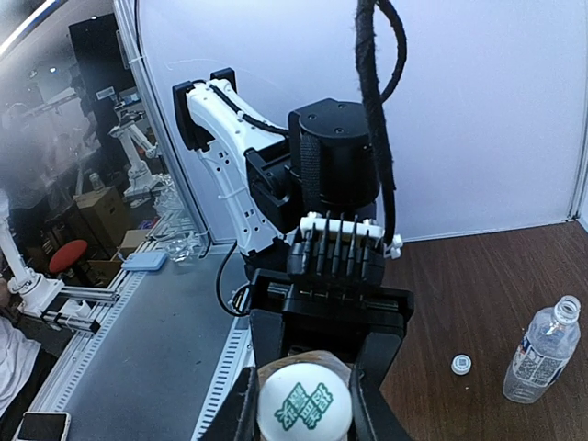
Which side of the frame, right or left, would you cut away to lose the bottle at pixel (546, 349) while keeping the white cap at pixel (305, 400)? right
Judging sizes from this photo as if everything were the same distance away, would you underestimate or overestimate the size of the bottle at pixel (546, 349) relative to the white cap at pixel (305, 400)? underestimate
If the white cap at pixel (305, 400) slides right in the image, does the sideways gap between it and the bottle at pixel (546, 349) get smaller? yes
